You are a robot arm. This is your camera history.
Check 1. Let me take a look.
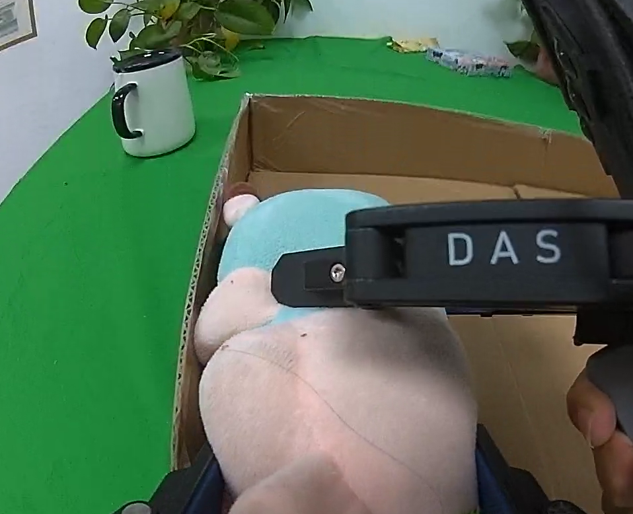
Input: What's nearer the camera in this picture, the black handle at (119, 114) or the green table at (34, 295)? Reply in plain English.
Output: Of the black handle at (119, 114) and the green table at (34, 295), the camera is closer to the green table.
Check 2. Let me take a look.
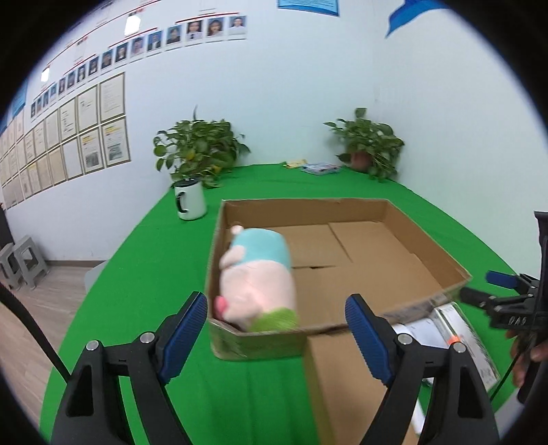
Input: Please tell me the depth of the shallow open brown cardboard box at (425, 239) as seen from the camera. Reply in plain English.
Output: The distance from the camera to the shallow open brown cardboard box at (425, 239) is 36.7 centimetres.
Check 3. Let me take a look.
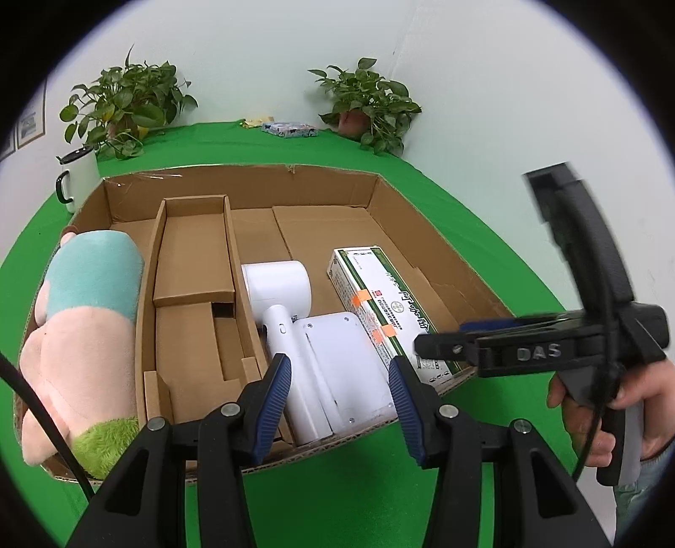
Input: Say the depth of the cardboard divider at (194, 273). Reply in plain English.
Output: Looking through the camera, the cardboard divider at (194, 273) is about 18.1 centimetres away.
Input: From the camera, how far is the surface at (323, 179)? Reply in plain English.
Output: The range from the camera to the surface at (323, 179) is 35.8 centimetres.
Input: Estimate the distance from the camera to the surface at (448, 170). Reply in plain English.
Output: The camera sees the surface at (448, 170) at a depth of 73.2 centimetres.
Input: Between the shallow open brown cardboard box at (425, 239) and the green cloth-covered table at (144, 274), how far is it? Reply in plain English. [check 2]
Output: distance from the green cloth-covered table at (144, 274) to the shallow open brown cardboard box at (425, 239) is roughly 59.9 centimetres
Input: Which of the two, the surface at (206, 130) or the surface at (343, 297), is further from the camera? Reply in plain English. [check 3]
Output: As for the surface at (206, 130) and the surface at (343, 297), the farther away is the surface at (206, 130).
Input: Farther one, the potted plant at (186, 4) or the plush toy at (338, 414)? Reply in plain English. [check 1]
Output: For the potted plant at (186, 4) versus the plush toy at (338, 414), the deeper object is the potted plant.
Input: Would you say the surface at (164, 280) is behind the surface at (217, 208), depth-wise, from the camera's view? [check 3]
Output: no
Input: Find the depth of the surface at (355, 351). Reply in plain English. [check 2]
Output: The picture puts the surface at (355, 351) at a depth of 19.1 centimetres.
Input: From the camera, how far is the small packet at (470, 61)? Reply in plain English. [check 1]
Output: The picture puts the small packet at (470, 61) at a depth of 75.6 centimetres.
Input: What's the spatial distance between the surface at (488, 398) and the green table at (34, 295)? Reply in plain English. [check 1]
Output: The Euclidean distance from the surface at (488, 398) to the green table at (34, 295) measures 33.4 centimetres.
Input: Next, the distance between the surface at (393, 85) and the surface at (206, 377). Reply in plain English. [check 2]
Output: A straight line from the surface at (393, 85) to the surface at (206, 377) would be 141.5 centimetres long.
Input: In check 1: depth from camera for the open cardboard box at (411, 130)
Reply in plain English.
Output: From where the picture was taken, the open cardboard box at (411, 130) is about 32.9 centimetres away.
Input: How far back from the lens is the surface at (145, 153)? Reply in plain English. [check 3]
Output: The camera is separated from the surface at (145, 153) by 47.5 centimetres.
